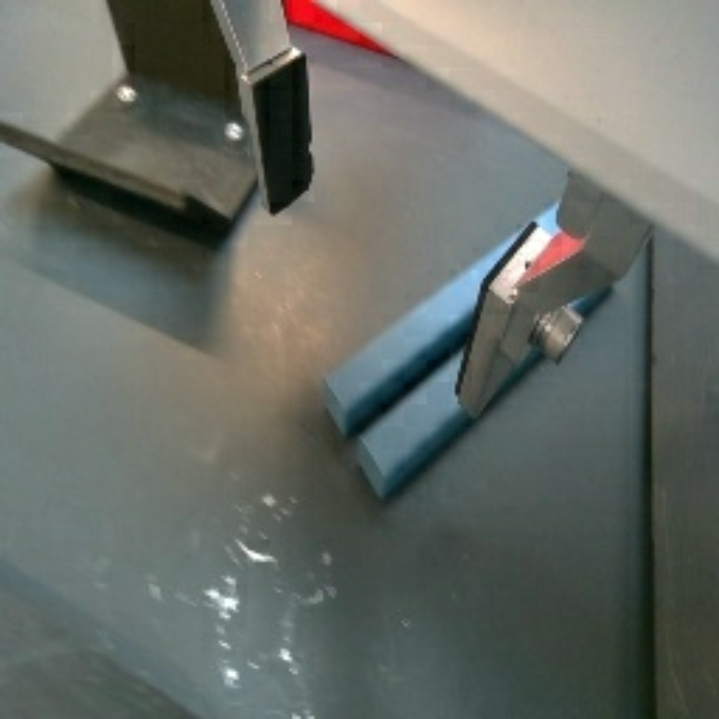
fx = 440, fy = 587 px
How far away does the spot at (214, 515) sit from the point where this was shot? 162 millimetres
The spot at (346, 228) vs the spot at (408, 622): is the first one farther from the camera? yes
Report the point-to-point distance between the spot at (346, 228) and the spot at (543, 554). 148 millimetres
Verify: the spot at (307, 304) has smaller depth from the camera than the spot at (633, 585). no
What's the camera depth reading for the spot at (515, 546)? 159 millimetres
distance from camera to the spot at (543, 554)? 158 millimetres
What's the as-the-crow-flies distance from the spot at (307, 304) to the spot at (633, 585)? 155 millimetres
